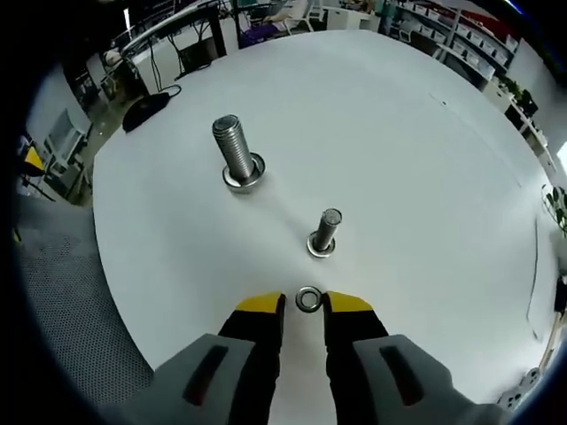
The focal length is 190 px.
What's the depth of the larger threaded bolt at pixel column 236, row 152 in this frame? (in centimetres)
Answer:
11.9cm.
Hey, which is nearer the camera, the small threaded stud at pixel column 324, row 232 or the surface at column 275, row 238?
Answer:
The small threaded stud at pixel column 324, row 232.
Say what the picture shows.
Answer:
A wide-angle view shows a gripper at a small metal ring on a white table, with two upright metal bolts nearby.
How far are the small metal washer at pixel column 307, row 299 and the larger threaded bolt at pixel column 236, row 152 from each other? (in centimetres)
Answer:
11.3cm.
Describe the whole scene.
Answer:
A gripper with yellow-tipped fingers reaches over a white table and is at a small metal ring. Two metal bolts of different sizes stand upright on the table, each with a ring-like base. Behind the table is a cluttered room with shelves, chairs and some greenery.
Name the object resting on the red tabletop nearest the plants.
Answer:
The tabletop is white, not red.
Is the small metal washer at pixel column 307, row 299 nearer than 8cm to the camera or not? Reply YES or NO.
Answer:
NO.
